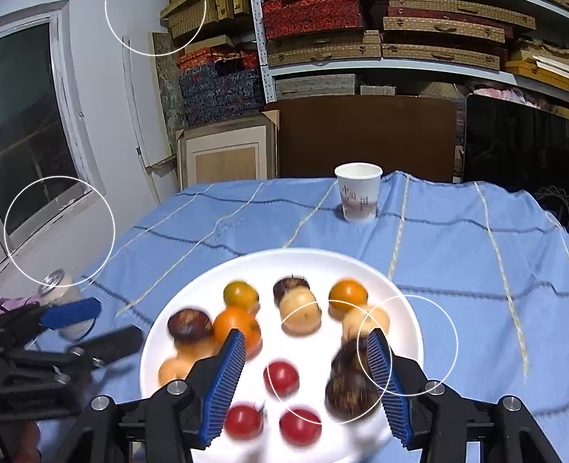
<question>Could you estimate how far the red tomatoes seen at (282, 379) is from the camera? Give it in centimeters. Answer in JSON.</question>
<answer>{"estimate_cm": 19.2}</answer>
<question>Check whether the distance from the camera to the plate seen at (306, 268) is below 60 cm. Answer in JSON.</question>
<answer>{"estimate": true}</answer>
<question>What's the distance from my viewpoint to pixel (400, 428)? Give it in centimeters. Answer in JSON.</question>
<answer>{"estimate_cm": 6.1}</answer>
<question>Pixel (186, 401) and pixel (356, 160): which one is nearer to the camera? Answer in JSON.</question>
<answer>{"estimate": "pixel (186, 401)"}</answer>
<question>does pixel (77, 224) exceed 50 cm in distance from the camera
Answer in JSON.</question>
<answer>{"estimate": true}</answer>
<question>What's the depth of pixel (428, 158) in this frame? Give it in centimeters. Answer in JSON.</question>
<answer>{"estimate_cm": 107.9}</answer>
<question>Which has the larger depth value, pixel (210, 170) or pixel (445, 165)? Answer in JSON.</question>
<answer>{"estimate": "pixel (210, 170)"}</answer>
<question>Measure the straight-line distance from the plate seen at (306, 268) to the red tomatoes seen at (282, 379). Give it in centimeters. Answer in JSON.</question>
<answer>{"estimate_cm": 14.7}</answer>
